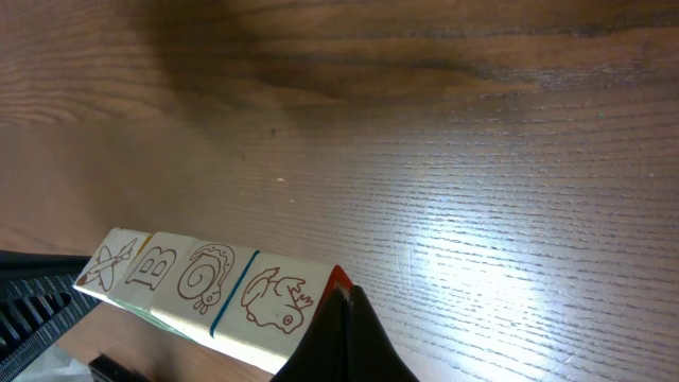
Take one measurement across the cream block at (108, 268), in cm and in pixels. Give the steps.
Real span ≈ 2.9 cm
Edge pixels: (94, 296), (128, 230)
Span in the image = sqrt((128 - 94)^2 + (296 - 230)^2) = 74 px
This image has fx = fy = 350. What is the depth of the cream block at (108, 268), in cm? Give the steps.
Depth = focal length * real span / span in the image = 350 * 2.9 / 74 = 13.7 cm
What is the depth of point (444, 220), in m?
0.196
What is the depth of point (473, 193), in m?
0.183
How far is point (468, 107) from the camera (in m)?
0.172
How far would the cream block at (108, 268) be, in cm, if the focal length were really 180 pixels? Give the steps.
Depth = focal length * real span / span in the image = 180 * 2.9 / 74 = 7.1 cm
